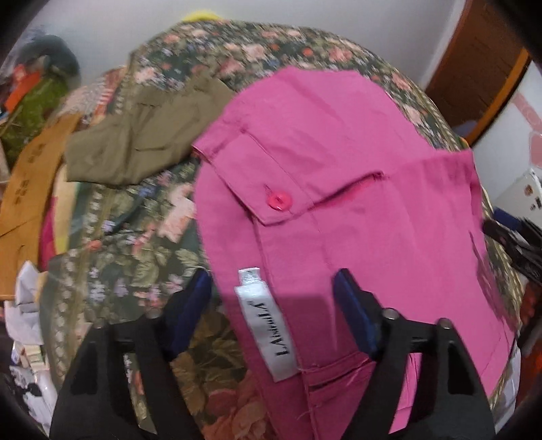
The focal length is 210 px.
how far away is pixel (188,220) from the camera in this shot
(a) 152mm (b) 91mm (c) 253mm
(a) 152mm

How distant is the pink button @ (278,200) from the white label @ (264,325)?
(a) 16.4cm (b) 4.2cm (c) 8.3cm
(c) 8.3cm

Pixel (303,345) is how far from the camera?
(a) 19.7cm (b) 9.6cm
(b) 9.6cm

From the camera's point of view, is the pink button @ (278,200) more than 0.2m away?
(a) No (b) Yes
(a) No

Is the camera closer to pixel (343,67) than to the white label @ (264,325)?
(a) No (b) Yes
(a) No

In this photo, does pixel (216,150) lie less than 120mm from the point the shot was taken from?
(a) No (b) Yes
(a) No

